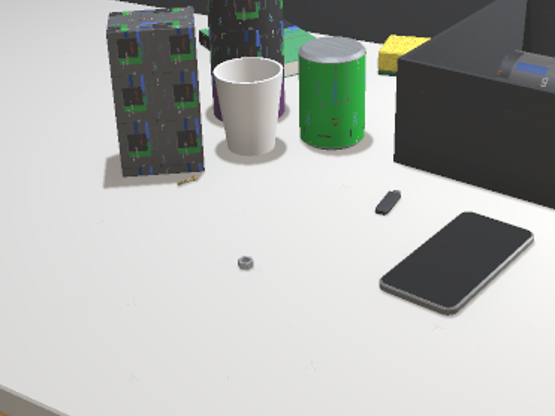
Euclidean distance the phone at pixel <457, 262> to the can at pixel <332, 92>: 27.2 cm.
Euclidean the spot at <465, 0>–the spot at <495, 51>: 48.7 cm.
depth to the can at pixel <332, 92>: 109.0 cm.
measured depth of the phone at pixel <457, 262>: 90.8 cm.
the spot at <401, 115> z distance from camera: 106.8 cm.
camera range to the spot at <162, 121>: 105.8 cm.
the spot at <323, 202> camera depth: 102.6 cm.
